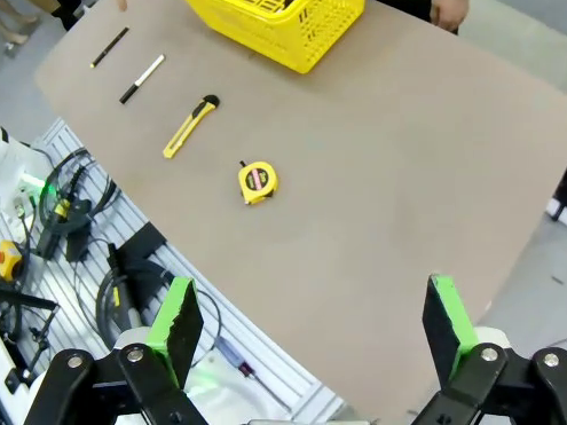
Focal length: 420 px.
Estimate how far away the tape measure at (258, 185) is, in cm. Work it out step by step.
Real size ≈ 6.5 cm
Edges: (258, 162), (258, 202)
Size in pixels = 202 - 162 = 40 px
Distance = focal length · real size / size in pixels = 420 · 6.5 / 40 = 68.2 cm
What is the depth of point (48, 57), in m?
0.978
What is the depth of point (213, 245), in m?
0.637
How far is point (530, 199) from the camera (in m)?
0.559
